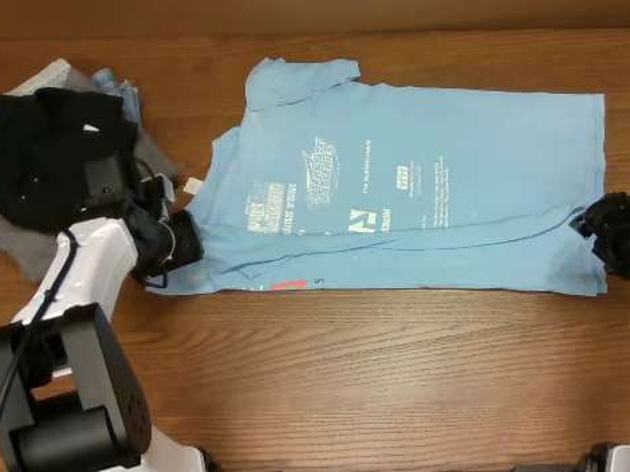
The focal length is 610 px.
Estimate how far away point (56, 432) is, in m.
0.450
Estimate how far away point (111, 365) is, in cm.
45.6
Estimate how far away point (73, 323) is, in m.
0.449
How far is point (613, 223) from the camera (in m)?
0.767
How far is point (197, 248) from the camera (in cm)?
81.0
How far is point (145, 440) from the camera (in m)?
0.485
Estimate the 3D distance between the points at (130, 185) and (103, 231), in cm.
14.6
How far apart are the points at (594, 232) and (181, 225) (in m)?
0.532
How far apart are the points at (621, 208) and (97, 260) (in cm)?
60.5
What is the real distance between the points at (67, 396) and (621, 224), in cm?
62.9
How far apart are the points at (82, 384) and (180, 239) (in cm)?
38.3
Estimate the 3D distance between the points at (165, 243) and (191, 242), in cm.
4.6
